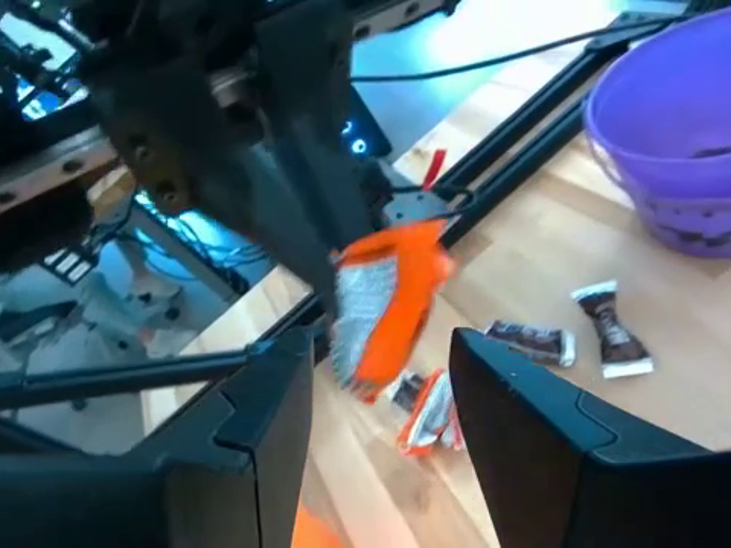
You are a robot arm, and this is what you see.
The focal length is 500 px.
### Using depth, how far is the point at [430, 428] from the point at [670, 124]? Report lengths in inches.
12.4 inches

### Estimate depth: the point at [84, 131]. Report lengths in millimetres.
140 millimetres

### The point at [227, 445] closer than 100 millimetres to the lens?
Yes

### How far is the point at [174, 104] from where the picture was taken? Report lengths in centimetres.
12.2 centimetres

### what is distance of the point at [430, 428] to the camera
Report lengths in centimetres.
37.4 centimetres

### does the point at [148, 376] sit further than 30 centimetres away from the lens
Yes

